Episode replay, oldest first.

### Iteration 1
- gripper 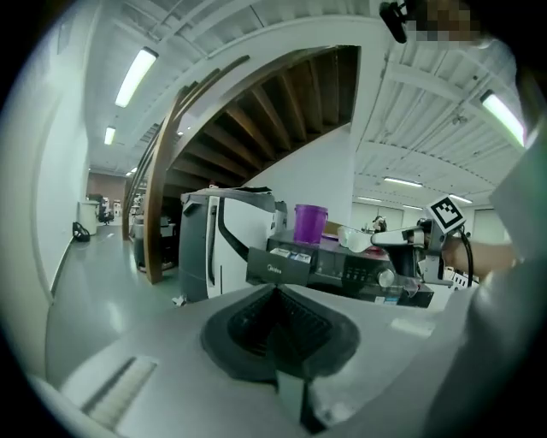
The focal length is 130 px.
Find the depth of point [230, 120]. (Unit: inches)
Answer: 40.5 inches
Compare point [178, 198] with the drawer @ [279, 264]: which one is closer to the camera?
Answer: the drawer @ [279, 264]
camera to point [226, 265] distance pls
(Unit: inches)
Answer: 29.3 inches
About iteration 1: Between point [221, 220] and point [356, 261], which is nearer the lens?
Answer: point [356, 261]

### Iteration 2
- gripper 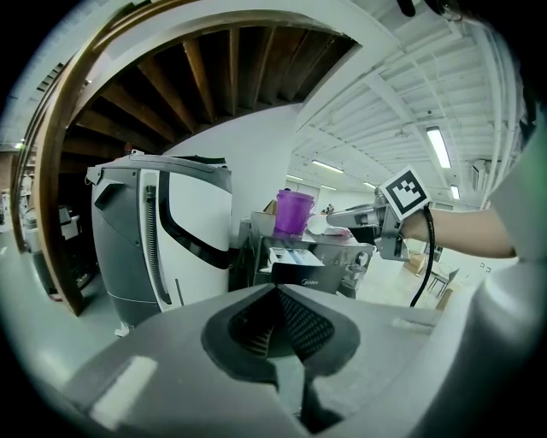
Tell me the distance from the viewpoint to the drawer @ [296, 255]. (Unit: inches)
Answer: 17.4 inches
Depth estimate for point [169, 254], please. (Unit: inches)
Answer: 16.0 inches
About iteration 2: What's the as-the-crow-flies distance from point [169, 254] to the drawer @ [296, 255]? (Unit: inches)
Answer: 19.1 inches
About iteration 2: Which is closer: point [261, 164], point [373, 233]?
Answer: point [373, 233]
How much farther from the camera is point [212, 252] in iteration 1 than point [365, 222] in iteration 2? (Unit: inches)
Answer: 21.4 inches
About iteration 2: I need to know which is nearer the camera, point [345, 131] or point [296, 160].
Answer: point [345, 131]
